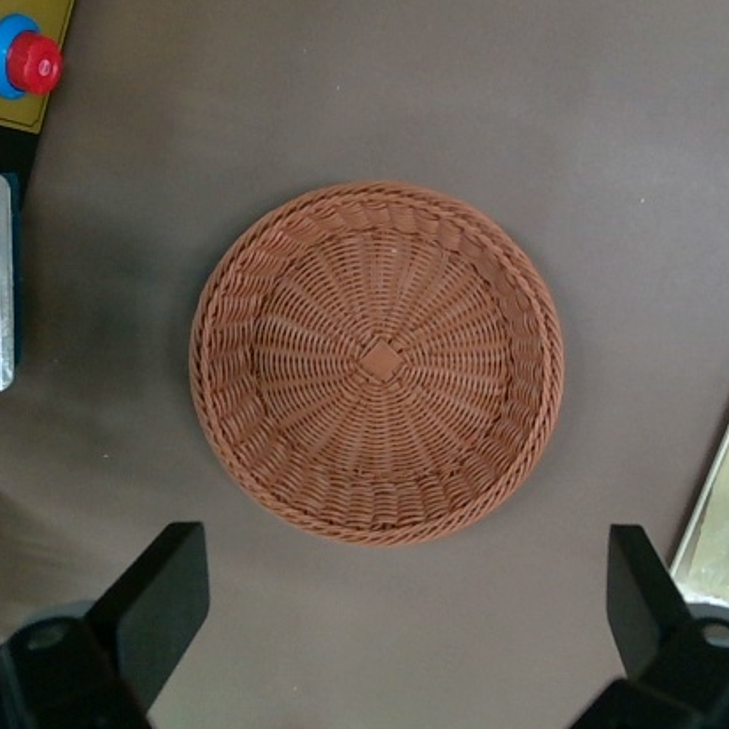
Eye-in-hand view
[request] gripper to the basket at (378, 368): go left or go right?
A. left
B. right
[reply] A
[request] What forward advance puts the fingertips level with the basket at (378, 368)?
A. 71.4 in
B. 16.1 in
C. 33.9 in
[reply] B
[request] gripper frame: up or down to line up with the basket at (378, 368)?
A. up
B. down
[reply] B
